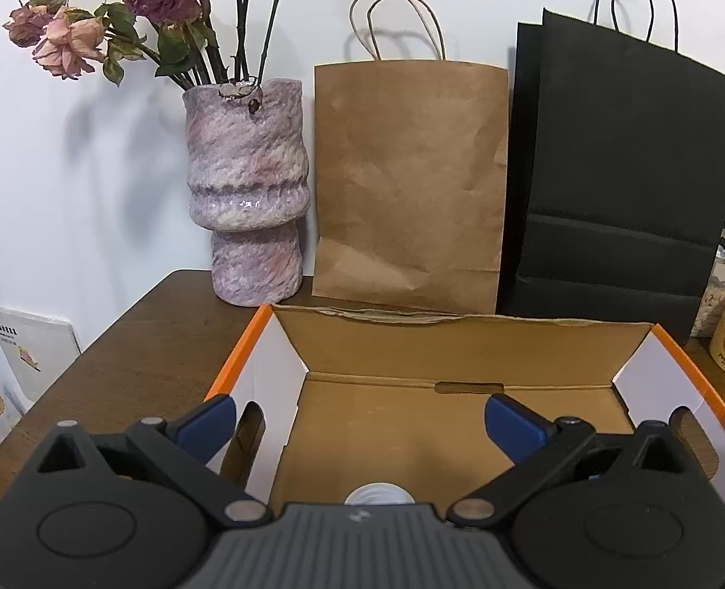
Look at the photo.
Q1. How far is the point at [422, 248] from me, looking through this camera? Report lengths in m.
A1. It's 0.400m away.

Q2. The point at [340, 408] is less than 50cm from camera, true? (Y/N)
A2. Y

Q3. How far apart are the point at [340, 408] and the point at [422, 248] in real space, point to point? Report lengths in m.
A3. About 0.192m, straight-line.

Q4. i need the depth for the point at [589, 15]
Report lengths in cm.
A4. That's 31.2cm.

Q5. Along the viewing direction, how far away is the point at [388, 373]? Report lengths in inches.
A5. About 12.2in.

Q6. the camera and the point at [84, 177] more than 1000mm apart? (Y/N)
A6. N

